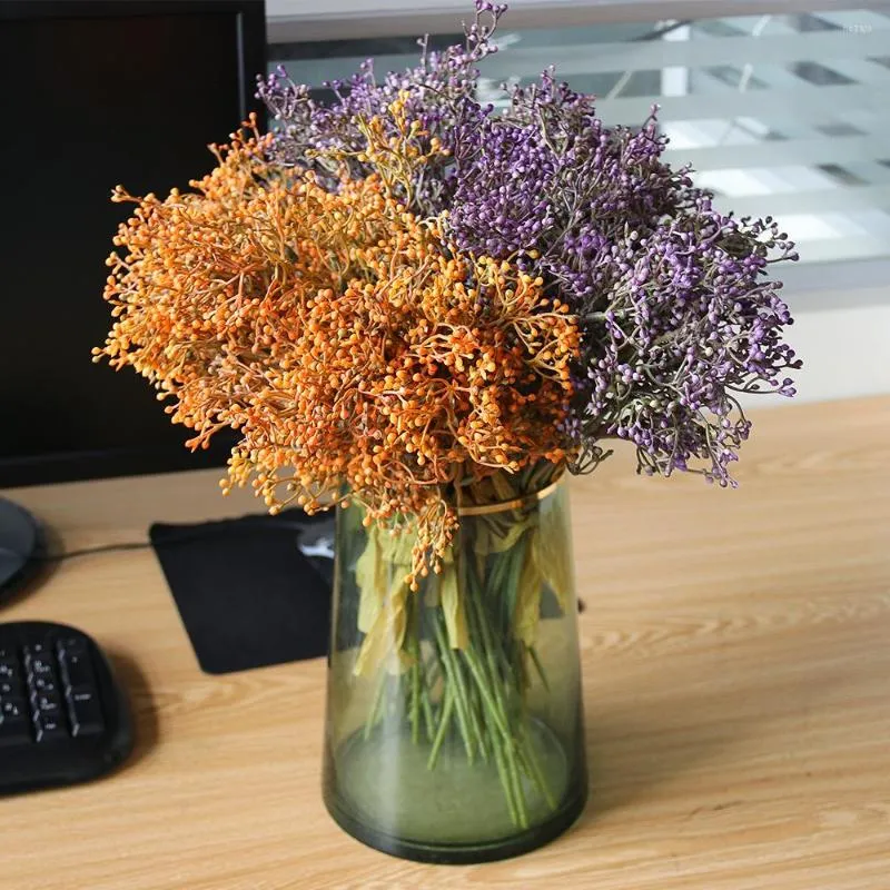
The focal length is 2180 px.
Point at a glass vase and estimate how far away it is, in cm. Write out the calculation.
Position in the image: (457, 688)
Endpoints: (437, 861), (477, 504)
Apparent span = sqrt((477 - 437)**2 + (861 - 504)**2) = 359 px
Actual span ~ 21.3 cm
Distance from the camera = focal length * actual span / apparent span = 2180 * 21.3 / 359 = 129.3 cm
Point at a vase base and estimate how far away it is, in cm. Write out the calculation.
Position in the image: (461, 849)
Endpoints: (347, 833), (572, 824)
Apparent span = sqrt((572 - 347)**2 + (833 - 824)**2) = 225 px
Actual span ~ 13.7 cm
Distance from the camera = focal length * actual span / apparent span = 2180 * 13.7 / 225 = 132.7 cm
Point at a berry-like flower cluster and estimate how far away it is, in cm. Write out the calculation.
Position in the image: (337, 339)
Endpoints: (117, 239), (561, 443)
Apparent span = sqrt((561 - 117)**2 + (443 - 239)**2) = 489 px
Actual span ~ 26.4 cm
Distance from the camera = focal length * actual span / apparent span = 2180 * 26.4 / 489 = 117.7 cm
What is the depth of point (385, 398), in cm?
114.7
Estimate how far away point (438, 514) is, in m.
1.216
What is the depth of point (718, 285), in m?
1.147
